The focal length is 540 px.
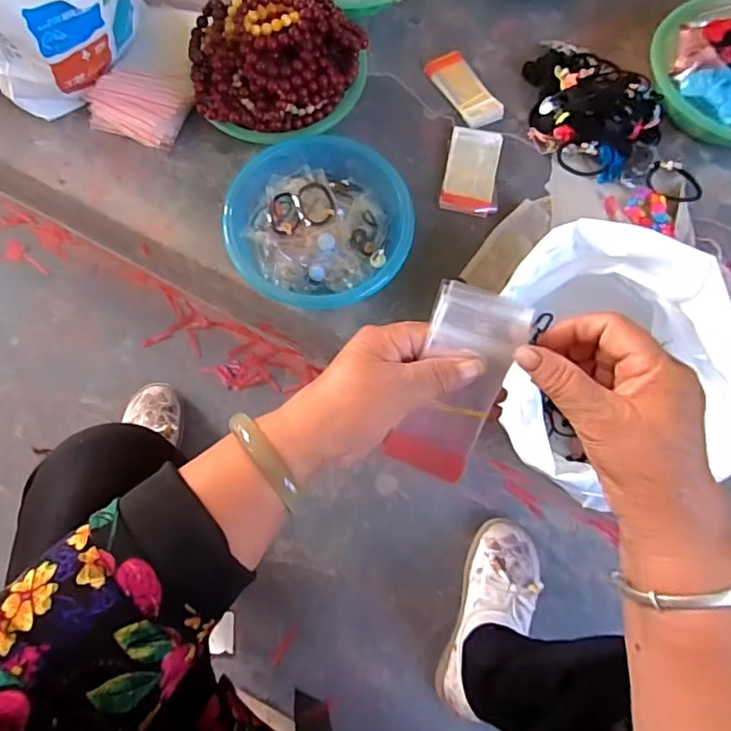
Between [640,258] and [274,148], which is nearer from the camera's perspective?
[640,258]

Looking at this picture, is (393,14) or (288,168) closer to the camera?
(288,168)

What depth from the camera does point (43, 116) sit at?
27.68 inches

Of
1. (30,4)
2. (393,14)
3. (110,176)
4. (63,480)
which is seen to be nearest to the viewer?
(63,480)

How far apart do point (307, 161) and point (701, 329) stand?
46.9cm

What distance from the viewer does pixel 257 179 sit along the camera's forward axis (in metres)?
0.669

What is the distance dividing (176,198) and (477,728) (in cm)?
78.4

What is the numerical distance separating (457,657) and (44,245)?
0.888 meters

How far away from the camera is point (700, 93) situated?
732 millimetres

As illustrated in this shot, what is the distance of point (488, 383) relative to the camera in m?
0.362

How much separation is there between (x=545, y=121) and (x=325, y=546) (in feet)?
2.226

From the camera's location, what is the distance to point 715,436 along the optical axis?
57.6 cm

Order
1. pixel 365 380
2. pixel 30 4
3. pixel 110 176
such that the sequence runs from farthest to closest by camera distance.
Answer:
pixel 110 176, pixel 30 4, pixel 365 380

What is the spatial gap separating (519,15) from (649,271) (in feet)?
1.678

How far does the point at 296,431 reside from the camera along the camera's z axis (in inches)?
12.45

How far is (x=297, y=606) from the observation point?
0.797m

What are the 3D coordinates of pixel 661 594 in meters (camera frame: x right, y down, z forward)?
(0.139, 0.107, 0.304)

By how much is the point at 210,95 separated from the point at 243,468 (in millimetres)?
541

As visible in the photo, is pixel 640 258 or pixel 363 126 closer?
pixel 640 258

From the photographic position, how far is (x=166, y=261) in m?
0.744

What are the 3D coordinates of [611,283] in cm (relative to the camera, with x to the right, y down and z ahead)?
(28.5, -10.3, 69.3)

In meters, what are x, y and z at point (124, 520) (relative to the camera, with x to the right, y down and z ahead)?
(-0.137, 0.086, 0.300)

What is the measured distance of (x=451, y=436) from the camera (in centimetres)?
37.5
